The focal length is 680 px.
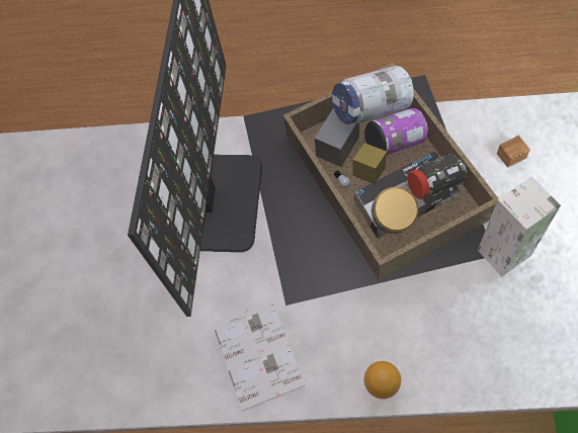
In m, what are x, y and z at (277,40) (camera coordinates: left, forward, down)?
(0.041, 2.519, -0.654)

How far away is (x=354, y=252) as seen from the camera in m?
1.31

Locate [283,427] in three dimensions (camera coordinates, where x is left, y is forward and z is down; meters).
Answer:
(0.014, 1.895, 0.592)

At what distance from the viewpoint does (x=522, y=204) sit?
1.09 m

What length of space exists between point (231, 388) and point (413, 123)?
0.62 m

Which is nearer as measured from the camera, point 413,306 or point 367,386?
point 367,386

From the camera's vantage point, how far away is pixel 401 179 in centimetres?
130.4

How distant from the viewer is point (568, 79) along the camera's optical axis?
2.33 m

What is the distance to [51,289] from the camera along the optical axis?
52.52 inches

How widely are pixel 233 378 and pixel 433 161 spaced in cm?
54.3

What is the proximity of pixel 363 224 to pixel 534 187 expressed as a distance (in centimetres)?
34.8

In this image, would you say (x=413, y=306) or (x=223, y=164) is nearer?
(x=413, y=306)

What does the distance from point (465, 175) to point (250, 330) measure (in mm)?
492

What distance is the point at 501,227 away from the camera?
1.15m

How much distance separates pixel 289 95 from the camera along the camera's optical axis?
2403 millimetres

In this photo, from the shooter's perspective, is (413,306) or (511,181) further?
(511,181)

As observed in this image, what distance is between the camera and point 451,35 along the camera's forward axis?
2457 millimetres

